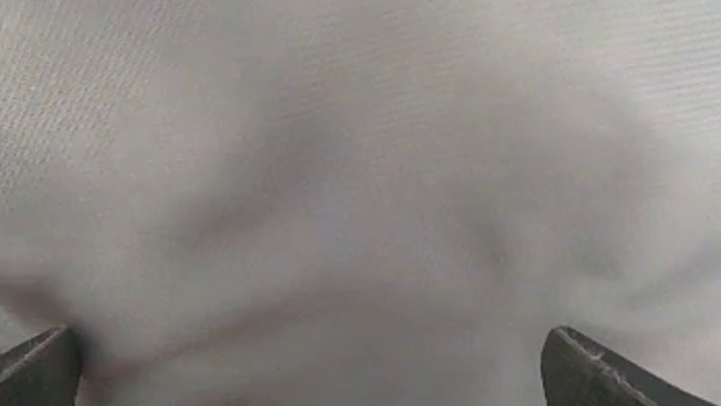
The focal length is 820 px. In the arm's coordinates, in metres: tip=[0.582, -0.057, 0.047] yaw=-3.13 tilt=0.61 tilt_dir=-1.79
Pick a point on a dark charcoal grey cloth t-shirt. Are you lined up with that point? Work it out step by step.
Dark charcoal grey cloth t-shirt: at (336, 85)
Going straight down, the gripper lands at: (291, 297)
Gap right in the image ≈ 0.010 m
Gap up in the image ≈ 0.045 m
Image right, in the arm's axes = (cos(yaw), sin(yaw)) = (cos(-3.13), sin(-3.13)) = (-1.000, -0.012)
Image up, in the arm's axes = (-sin(yaw), cos(yaw)) = (0.012, -1.000)
Move = gap right * image right + gap up * image up = 0.010 * (-1.000, -0.012) + 0.045 * (0.012, -1.000) = (-0.009, -0.045) m
Goal = tip + move = (0.582, -0.057) + (-0.009, -0.045) = (0.573, -0.102) m
Length of the move = sqrt((-0.009)^2 + (-0.045)^2) = 0.046 m
Lined up (within 0.02 m)? 0.046 >= 0.02, so no
